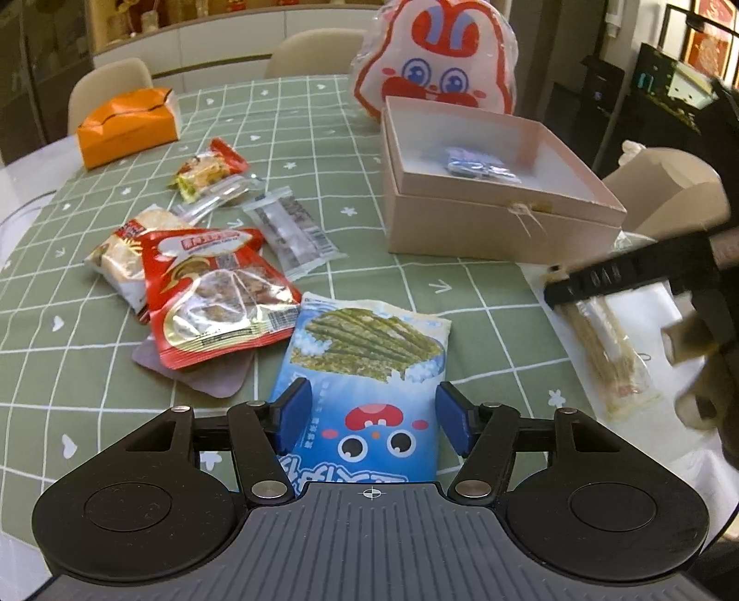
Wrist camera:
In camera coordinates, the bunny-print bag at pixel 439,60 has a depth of 34 cm.
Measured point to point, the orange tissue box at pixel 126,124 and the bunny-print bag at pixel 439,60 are 42 cm apart.
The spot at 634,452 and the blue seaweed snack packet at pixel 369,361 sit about 13 cm from each other.
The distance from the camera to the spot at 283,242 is 25 cm.
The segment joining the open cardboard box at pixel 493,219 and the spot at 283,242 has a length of 15 cm.
